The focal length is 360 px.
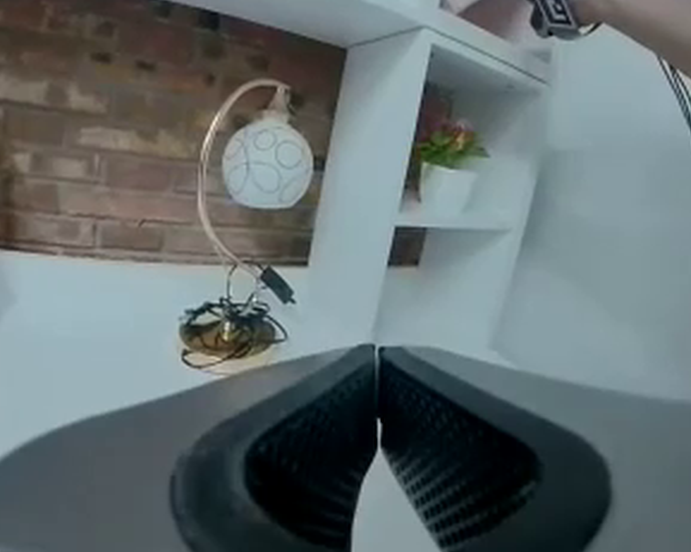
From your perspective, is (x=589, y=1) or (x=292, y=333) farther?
(x=292, y=333)

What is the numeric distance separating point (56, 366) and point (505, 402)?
528 mm

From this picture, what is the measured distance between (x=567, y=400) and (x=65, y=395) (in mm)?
495

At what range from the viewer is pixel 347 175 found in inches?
21.41

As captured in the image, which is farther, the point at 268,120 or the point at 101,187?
the point at 101,187

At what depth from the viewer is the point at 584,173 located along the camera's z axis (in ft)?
2.07

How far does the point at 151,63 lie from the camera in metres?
0.49

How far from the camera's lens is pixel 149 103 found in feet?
1.70

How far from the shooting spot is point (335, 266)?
1.925 ft

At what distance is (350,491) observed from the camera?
3.86 inches

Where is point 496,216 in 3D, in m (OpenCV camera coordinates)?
(0.261, -0.096, 0.590)

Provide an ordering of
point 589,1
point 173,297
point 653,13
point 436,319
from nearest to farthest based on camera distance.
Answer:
point 653,13, point 589,1, point 173,297, point 436,319

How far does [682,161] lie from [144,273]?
94.0 cm

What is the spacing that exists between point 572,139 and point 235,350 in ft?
2.46

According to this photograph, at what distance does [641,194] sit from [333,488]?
733mm

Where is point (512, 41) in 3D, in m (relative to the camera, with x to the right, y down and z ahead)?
(0.313, -0.418, 0.527)

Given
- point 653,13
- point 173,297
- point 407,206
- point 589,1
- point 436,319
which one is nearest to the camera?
point 653,13

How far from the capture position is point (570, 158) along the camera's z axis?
65.2 cm

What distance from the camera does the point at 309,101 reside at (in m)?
0.64

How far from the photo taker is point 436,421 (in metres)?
0.08

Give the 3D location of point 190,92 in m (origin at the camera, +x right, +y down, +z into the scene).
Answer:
(-0.274, -0.303, 0.539)

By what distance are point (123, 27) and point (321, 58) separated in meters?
0.36

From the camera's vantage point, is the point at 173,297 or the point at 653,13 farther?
the point at 173,297
